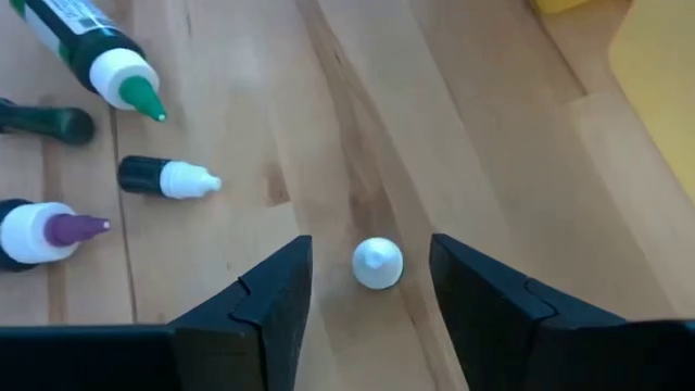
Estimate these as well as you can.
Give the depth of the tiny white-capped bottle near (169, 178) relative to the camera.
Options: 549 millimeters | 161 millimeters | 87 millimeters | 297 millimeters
161 millimeters

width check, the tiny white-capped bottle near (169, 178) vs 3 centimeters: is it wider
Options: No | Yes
No

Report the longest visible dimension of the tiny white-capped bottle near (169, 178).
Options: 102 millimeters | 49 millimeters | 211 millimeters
49 millimeters

